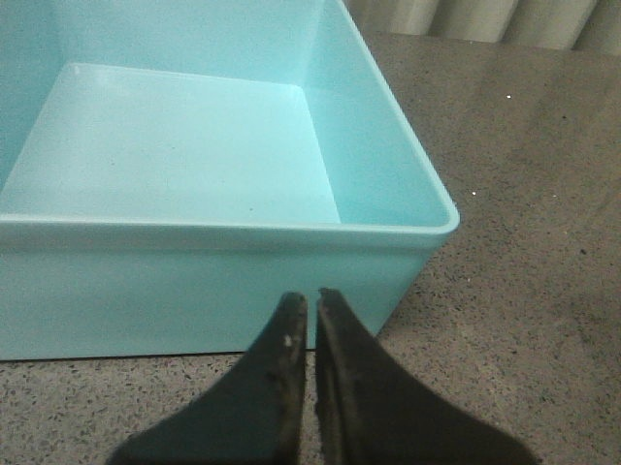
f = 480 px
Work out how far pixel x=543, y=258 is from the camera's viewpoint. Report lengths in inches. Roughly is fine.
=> about 14 in
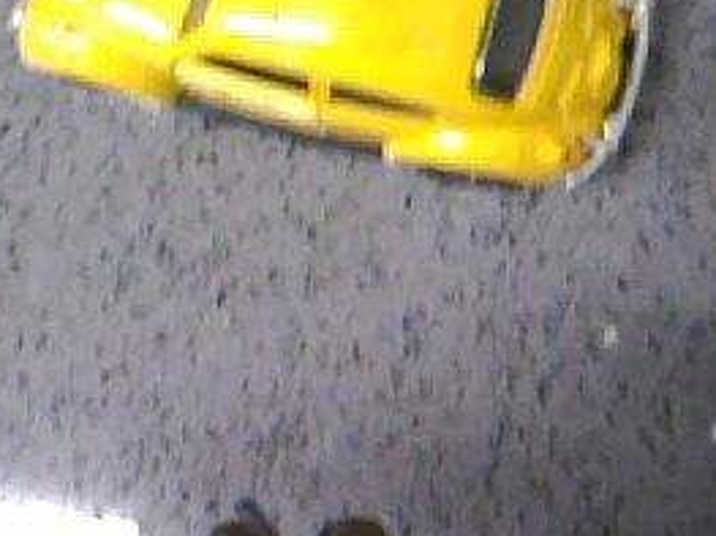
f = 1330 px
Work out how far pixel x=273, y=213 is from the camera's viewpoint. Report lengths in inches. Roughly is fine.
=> about 10 in
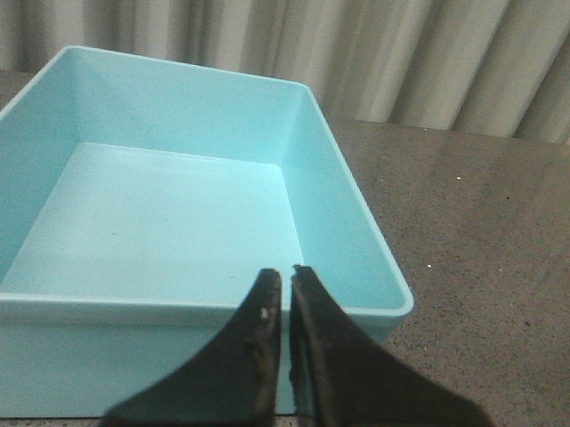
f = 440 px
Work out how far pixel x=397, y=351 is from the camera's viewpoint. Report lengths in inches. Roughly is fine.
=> about 13 in
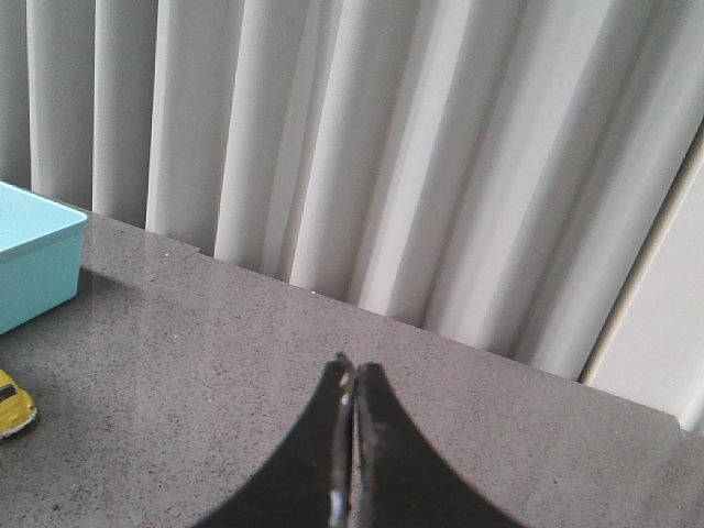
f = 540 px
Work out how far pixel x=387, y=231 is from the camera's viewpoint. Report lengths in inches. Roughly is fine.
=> about 28 in
